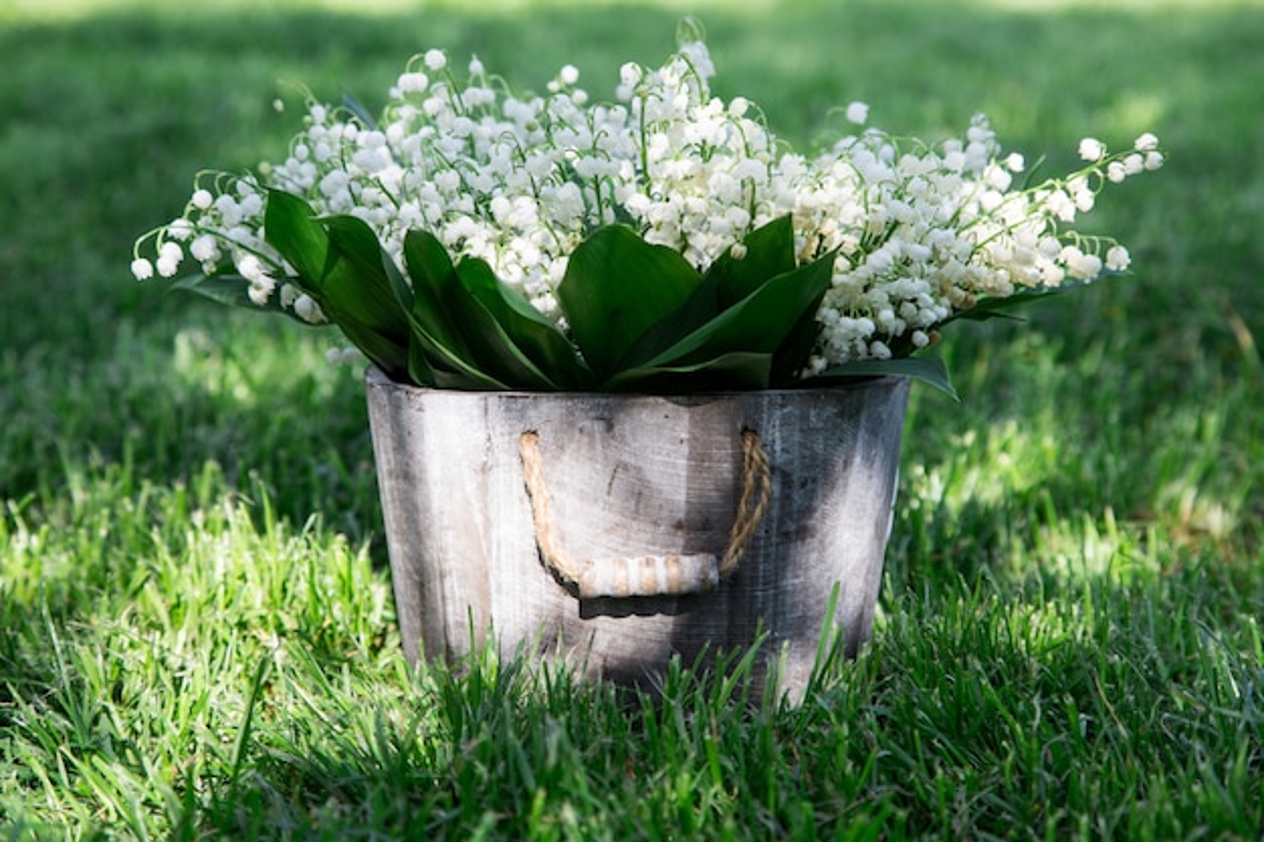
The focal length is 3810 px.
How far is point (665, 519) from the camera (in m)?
1.805
